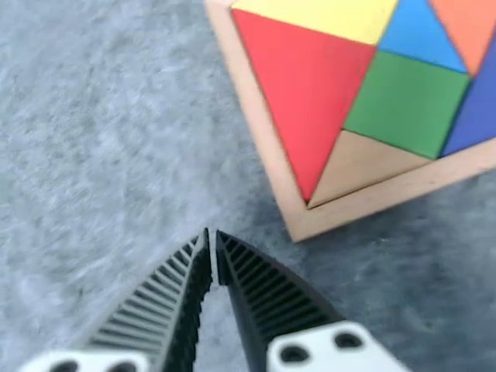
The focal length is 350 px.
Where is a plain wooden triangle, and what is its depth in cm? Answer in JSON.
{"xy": [360, 162], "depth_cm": 13.0}
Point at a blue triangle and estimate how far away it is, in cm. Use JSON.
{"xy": [415, 35], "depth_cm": 13.1}
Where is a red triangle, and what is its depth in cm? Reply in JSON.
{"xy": [311, 71], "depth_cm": 14.1}
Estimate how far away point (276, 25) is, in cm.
14.9
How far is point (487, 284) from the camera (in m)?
0.12
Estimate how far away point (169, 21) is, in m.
0.17
